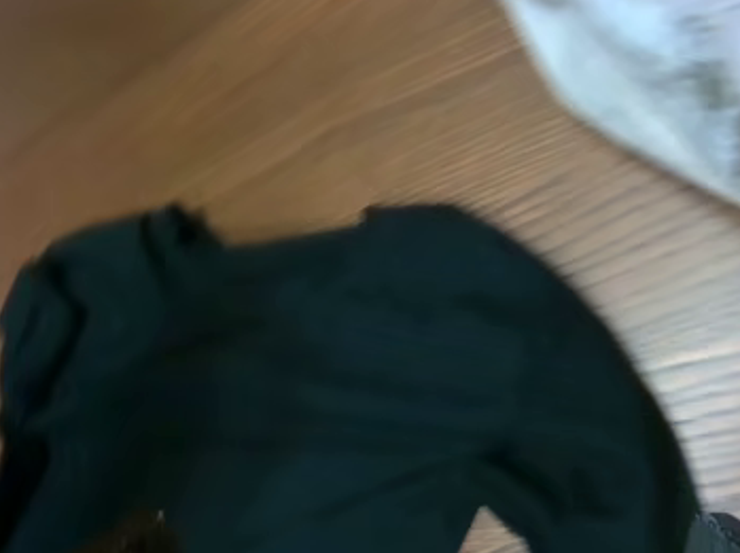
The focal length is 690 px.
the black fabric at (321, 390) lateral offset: Left by 74 millimeters.
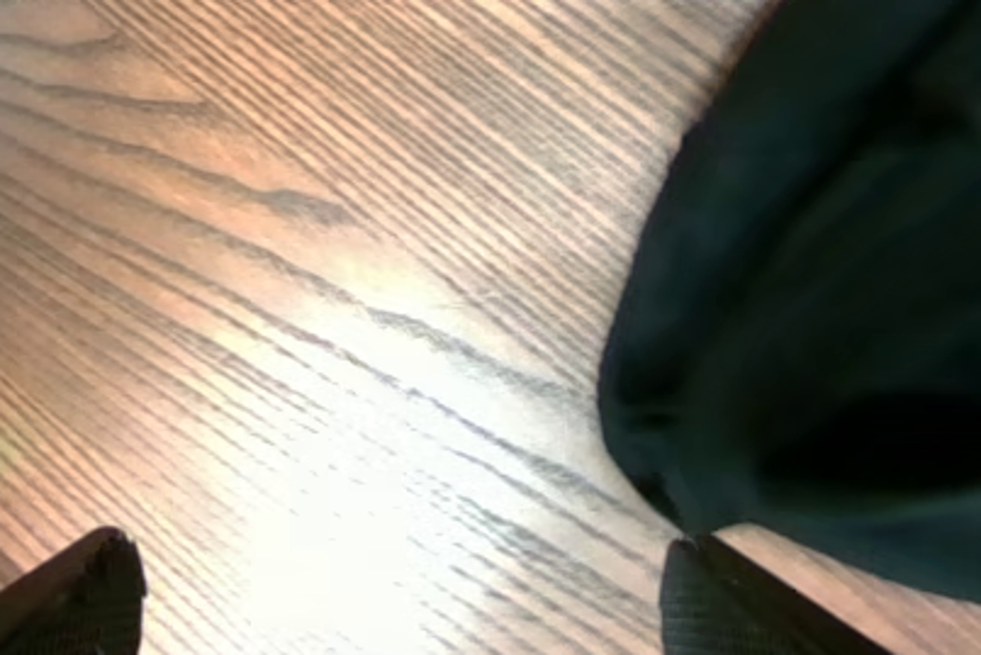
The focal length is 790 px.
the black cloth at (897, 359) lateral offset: Right by 104 millimeters.
